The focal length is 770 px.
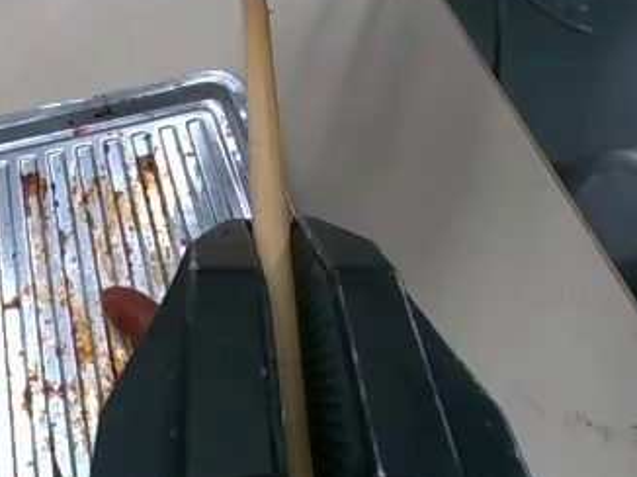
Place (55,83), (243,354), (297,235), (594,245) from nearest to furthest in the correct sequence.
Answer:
1. (243,354)
2. (297,235)
3. (594,245)
4. (55,83)

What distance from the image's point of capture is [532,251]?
0.982ft

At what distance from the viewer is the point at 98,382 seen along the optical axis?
0.854 feet

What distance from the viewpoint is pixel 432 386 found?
0.223ft

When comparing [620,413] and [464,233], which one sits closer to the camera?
[620,413]

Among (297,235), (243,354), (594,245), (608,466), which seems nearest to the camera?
(243,354)

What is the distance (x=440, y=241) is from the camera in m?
0.301

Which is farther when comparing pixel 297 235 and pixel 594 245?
pixel 594 245

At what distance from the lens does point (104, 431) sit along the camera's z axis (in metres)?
0.064

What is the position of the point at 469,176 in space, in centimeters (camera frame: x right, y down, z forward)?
(6.0, -2.5, 32.1)

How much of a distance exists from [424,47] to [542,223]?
0.109 m

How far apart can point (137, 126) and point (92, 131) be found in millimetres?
20

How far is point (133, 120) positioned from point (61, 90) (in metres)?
0.047

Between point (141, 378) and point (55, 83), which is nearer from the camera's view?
point (141, 378)

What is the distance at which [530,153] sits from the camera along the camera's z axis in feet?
1.077

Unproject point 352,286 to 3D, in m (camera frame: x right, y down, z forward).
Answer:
(0.003, 0.005, 0.076)

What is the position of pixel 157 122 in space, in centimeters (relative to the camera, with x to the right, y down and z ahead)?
(-7.1, -5.1, 33.3)

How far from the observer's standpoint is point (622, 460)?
0.252 meters

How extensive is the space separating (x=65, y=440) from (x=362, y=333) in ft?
0.676

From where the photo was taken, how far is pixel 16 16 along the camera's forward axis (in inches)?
15.22

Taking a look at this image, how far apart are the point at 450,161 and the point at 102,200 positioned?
5.65 inches

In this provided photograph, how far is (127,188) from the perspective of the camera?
31.1cm

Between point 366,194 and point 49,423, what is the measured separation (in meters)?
0.148
